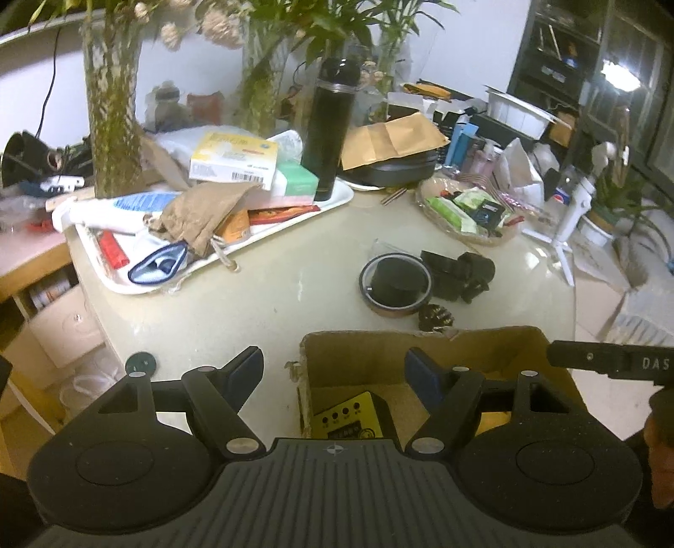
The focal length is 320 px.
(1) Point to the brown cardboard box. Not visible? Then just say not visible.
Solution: (379, 358)
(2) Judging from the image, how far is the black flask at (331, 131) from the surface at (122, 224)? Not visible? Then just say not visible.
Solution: 332 mm.
